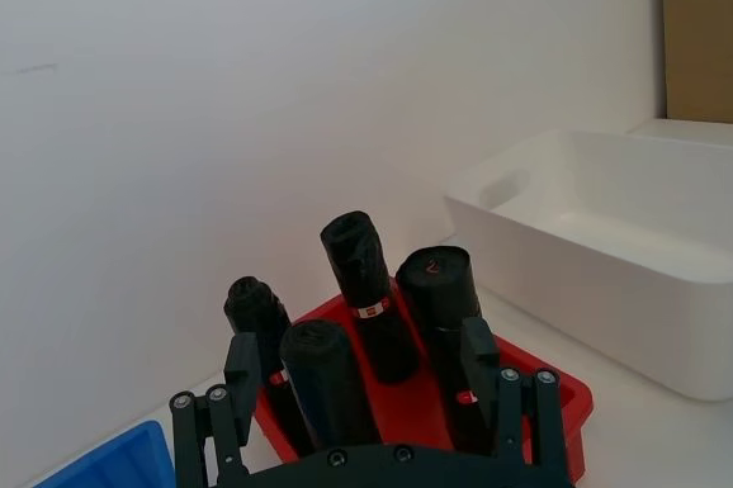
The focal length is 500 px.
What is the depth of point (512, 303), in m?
0.502
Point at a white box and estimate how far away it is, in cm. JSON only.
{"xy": [609, 235], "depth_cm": 56.1}
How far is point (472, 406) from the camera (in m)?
0.329
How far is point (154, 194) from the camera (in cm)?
47.6
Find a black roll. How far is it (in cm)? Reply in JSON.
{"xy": [350, 238], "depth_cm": 39.4}
